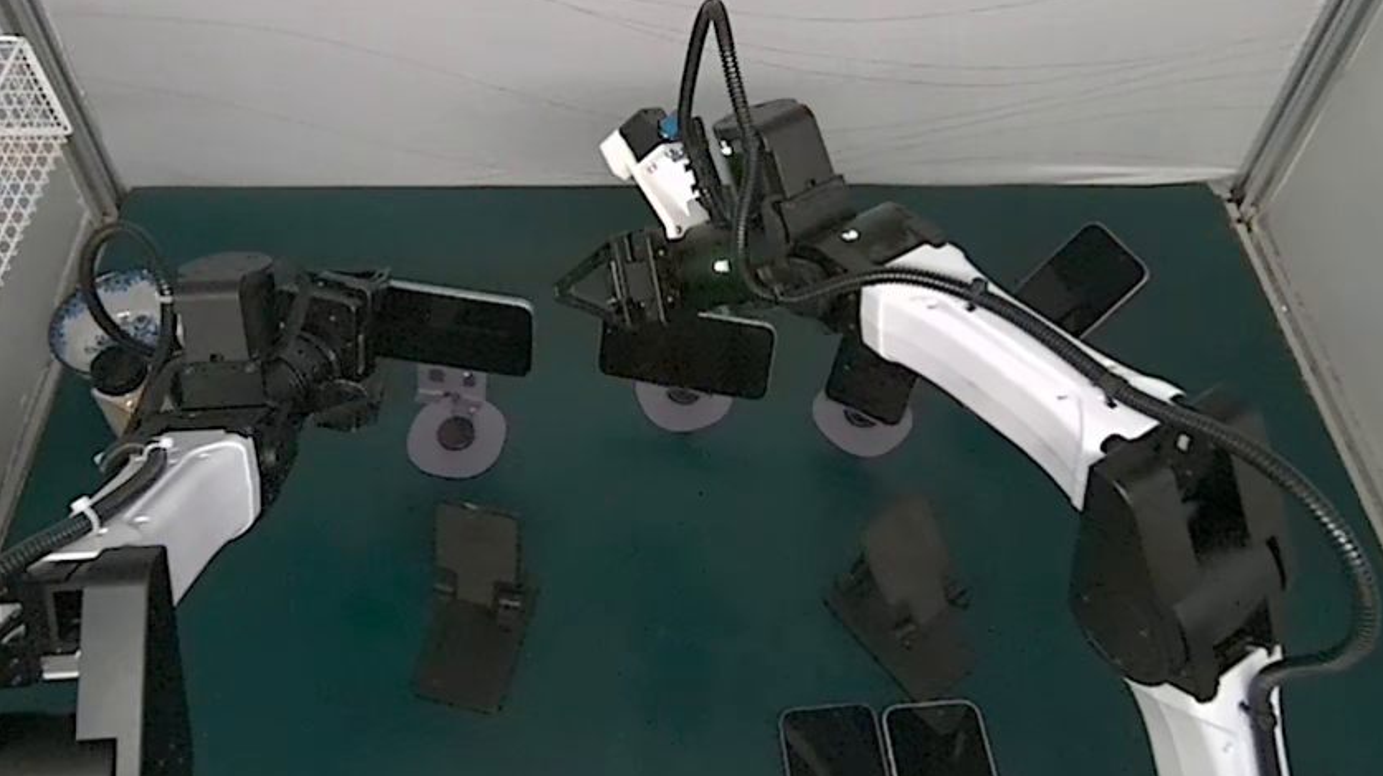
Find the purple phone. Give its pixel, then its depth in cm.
(825, 763), 120.8 cm
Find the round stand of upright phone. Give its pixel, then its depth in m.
(858, 431), 1.049 m
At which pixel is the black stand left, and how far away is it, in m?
(470, 631), 0.924 m
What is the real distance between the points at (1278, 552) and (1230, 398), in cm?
8.0
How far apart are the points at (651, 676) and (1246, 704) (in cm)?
44.3
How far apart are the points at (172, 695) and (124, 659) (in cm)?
5.0
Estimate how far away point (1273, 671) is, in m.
0.570
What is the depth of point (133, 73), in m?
1.154
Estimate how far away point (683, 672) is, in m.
0.922
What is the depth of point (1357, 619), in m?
0.500
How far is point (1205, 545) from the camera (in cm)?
59.1
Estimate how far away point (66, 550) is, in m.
0.510
